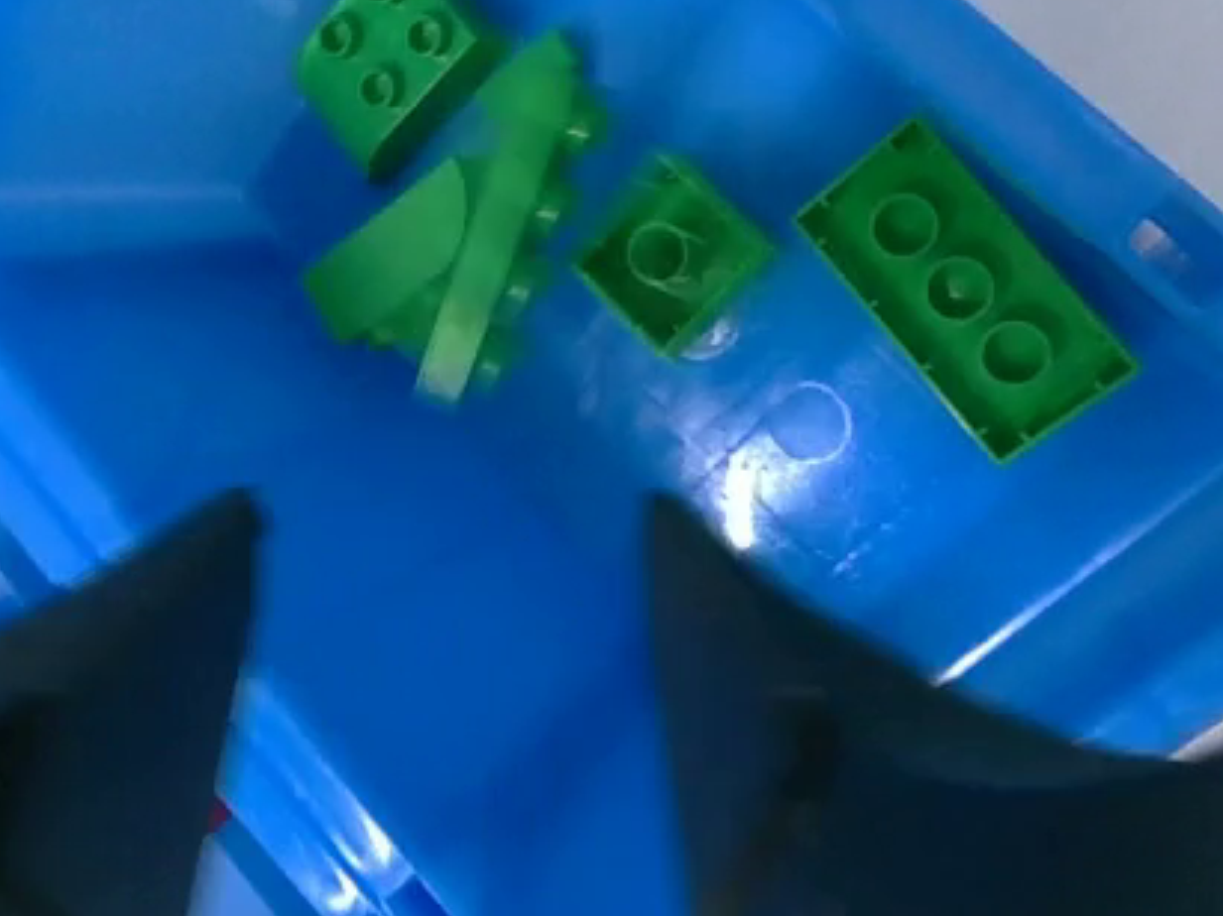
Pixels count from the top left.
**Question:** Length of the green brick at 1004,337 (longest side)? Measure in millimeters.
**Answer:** ~62 mm

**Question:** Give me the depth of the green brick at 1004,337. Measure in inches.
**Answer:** ~9 in

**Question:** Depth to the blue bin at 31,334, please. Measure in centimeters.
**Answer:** ~21 cm

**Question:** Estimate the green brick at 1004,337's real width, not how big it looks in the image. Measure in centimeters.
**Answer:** ~3 cm

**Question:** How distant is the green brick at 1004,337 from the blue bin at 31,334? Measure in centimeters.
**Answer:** ~18 cm

